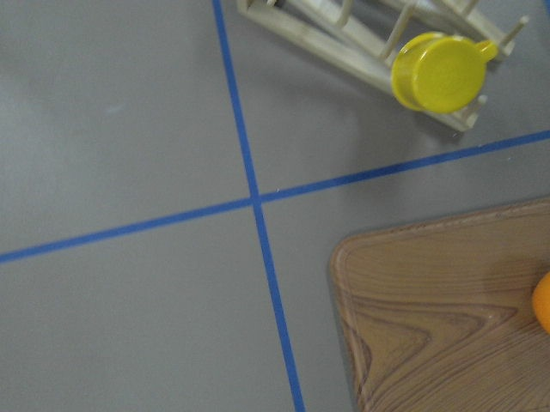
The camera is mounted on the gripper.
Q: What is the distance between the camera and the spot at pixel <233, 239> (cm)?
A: 43.6 cm
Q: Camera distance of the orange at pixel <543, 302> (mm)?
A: 383 mm
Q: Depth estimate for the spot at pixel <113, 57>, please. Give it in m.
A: 0.466 m
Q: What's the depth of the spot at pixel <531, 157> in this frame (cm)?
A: 44.8 cm
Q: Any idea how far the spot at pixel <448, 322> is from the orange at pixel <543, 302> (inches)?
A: 3.5 in
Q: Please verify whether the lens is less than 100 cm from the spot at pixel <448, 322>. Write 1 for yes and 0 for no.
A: 1
